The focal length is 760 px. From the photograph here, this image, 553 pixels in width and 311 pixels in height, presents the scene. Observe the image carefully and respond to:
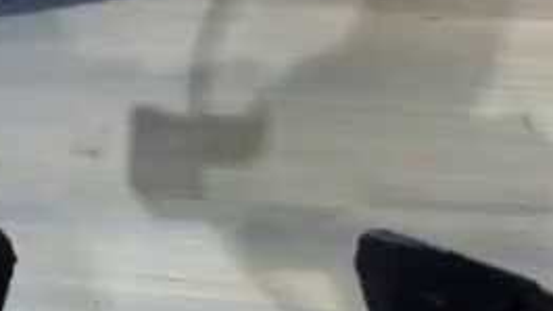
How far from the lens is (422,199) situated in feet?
1.210

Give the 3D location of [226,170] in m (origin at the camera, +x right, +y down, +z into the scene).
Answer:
(-0.025, 0.007, 0.369)

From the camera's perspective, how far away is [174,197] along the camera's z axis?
372 mm

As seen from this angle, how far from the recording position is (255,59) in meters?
0.357

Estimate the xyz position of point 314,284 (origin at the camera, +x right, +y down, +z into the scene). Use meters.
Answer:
(0.018, 0.064, 0.380)

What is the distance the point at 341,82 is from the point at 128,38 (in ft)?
0.331

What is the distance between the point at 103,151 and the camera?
369mm

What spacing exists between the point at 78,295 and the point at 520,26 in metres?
0.246

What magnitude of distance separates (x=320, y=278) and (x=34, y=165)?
15.3 centimetres

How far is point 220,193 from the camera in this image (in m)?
0.371

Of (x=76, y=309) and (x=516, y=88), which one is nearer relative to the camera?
(x=516, y=88)

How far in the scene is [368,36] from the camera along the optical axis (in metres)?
0.353

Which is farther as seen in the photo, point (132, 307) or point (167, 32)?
point (132, 307)

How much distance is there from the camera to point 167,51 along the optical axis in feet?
1.173

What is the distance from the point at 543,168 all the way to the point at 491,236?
3.9cm

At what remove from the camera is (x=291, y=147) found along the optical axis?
0.365 metres

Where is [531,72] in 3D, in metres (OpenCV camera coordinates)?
(0.110, -0.036, 0.355)

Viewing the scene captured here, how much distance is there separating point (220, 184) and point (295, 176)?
0.036m

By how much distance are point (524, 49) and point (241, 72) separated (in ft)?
0.407

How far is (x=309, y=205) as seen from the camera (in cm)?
37.1
